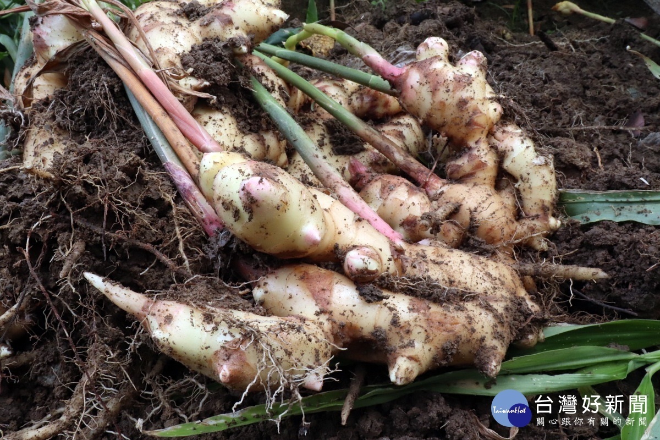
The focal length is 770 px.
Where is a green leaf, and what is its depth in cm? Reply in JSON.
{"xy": [564, 359], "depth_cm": 41.2}
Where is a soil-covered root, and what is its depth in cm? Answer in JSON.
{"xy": [401, 320], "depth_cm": 39.4}
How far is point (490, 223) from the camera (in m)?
0.454
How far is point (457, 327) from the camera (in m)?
0.399
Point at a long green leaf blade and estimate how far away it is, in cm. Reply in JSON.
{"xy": [390, 394], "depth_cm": 40.1}
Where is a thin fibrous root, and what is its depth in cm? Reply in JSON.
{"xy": [561, 271], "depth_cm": 43.1}
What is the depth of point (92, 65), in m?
0.453
